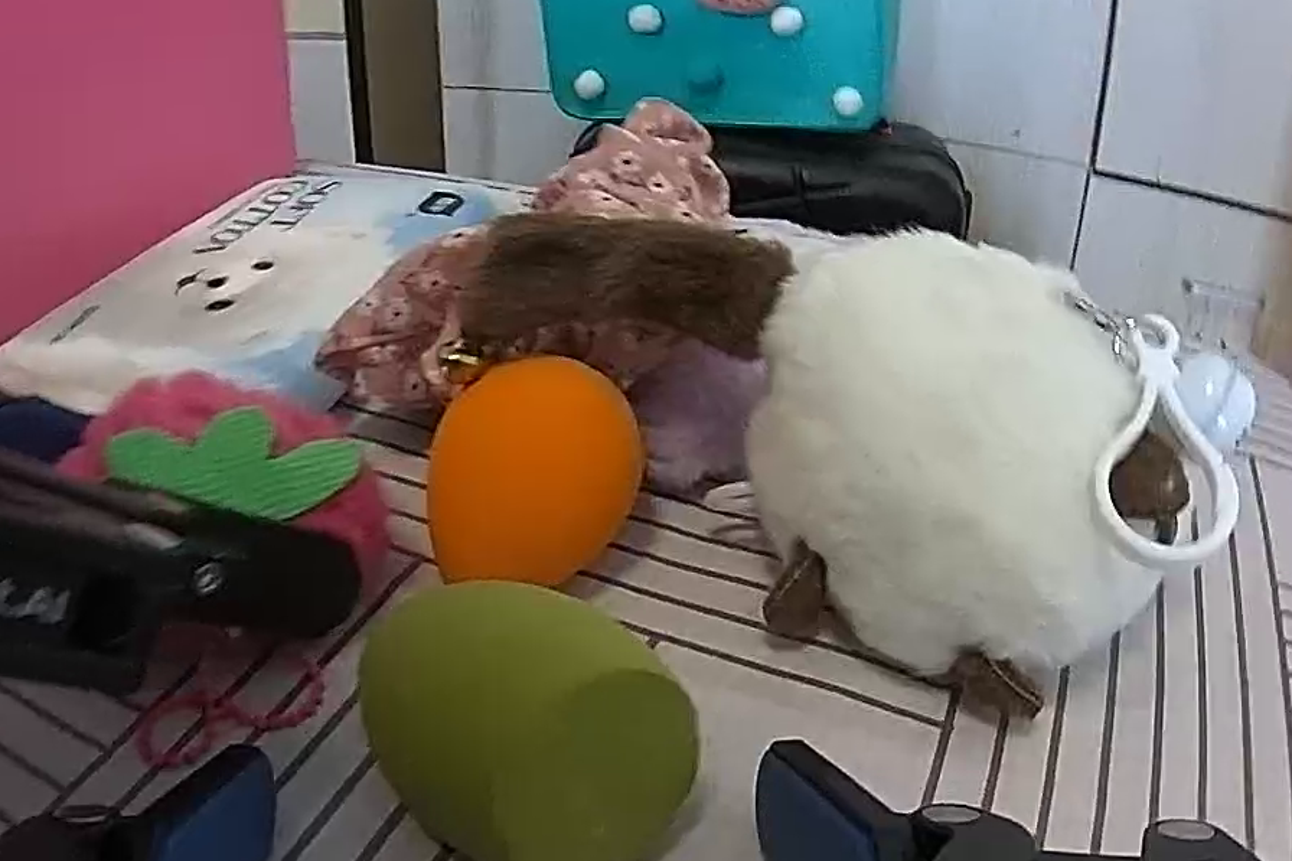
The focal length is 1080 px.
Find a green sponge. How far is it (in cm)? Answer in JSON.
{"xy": [531, 731], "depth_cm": 12.6}
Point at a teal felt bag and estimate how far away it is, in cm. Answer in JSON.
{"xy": [747, 9], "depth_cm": 79.7}
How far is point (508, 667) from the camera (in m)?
0.132
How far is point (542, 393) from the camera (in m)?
0.195
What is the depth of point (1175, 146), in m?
0.874
